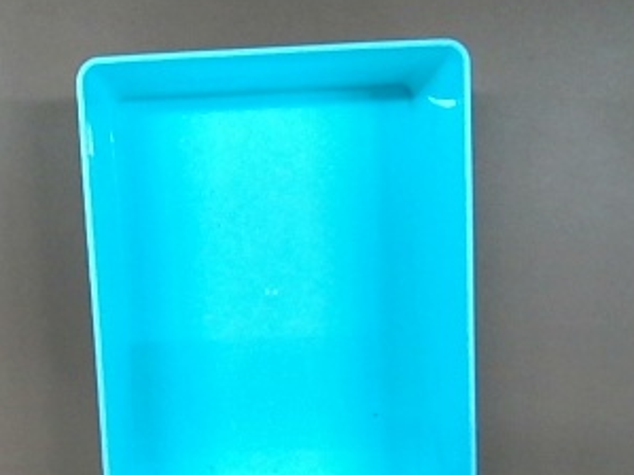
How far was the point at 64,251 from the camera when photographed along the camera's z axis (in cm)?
59.5

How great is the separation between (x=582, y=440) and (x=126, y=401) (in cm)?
35.2

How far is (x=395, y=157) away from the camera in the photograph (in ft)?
2.020

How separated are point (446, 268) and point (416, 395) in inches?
4.50

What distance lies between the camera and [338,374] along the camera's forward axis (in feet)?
2.025

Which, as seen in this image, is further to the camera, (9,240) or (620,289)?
(620,289)

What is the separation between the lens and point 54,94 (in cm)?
59.2

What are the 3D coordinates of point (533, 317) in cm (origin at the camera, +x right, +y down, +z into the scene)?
(16.2, 6.2, 64.6)

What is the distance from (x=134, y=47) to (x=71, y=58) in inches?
1.85

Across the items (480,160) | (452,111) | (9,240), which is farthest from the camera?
(480,160)

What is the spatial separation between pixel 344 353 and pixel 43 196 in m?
0.253

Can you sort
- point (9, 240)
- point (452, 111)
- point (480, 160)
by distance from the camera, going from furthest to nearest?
point (480, 160)
point (9, 240)
point (452, 111)

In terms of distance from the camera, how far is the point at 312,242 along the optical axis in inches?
24.16

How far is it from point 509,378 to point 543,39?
252mm

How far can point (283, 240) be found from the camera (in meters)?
0.611

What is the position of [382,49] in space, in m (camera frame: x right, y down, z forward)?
(0.036, -0.106, 0.488)

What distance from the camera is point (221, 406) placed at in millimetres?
607

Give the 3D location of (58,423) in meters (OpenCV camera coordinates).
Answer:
(-0.196, 0.141, 0.597)

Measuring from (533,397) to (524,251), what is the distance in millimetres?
113

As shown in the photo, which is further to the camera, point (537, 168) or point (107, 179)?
point (537, 168)

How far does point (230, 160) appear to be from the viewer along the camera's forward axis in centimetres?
60.5

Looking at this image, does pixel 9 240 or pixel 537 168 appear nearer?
pixel 9 240

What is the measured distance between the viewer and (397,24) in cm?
62.6
